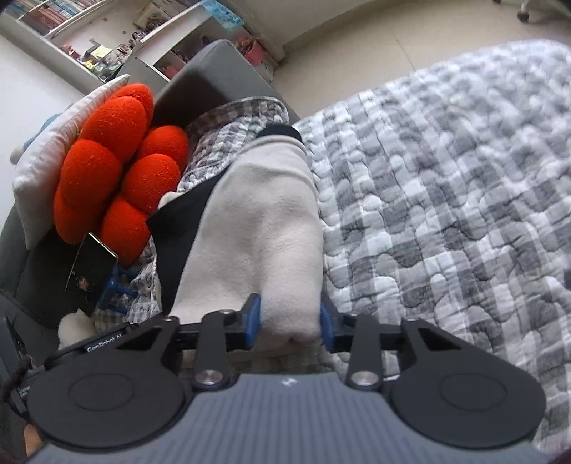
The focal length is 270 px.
point (300, 338) vs point (193, 236) closest: point (300, 338)
the black panel at (178, 228) vs point (118, 131) closest: black panel at (178, 228)
point (90, 112) vs point (500, 186) closest: point (500, 186)
point (185, 63) vs point (306, 361) closest: point (306, 361)
3D distance between point (300, 338) and the black panel at (178, 228) (cm): 16.7
range point (500, 186) to point (306, 361) (cm): 16.5
